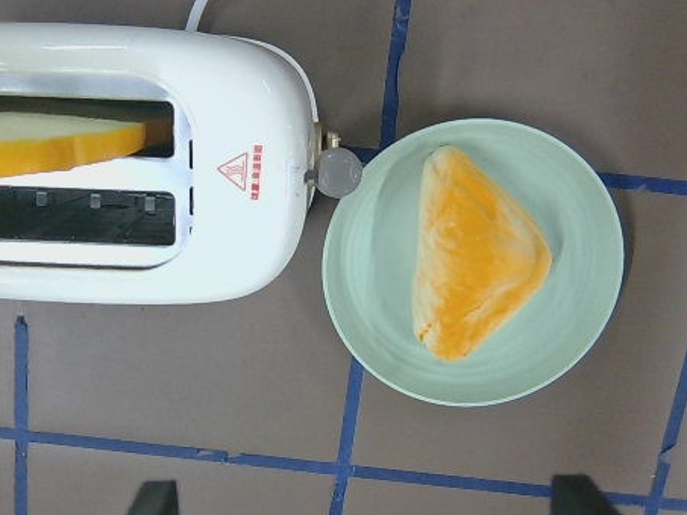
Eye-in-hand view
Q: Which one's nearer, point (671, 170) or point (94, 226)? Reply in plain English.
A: Checking point (671, 170) against point (94, 226), the one with less depth is point (94, 226).
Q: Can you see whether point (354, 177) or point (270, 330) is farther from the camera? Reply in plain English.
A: Between point (354, 177) and point (270, 330), the greater distance from the camera belongs to point (270, 330).
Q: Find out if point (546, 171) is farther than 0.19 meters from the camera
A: yes
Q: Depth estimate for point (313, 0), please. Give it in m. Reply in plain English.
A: From the lens, point (313, 0) is about 0.448 meters away.
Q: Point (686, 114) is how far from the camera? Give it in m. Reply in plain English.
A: The z-distance from the camera to point (686, 114) is 0.471 meters.
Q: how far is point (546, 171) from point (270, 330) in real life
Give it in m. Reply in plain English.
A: In the real scene, point (270, 330) and point (546, 171) are separated by 0.220 meters, point to point.
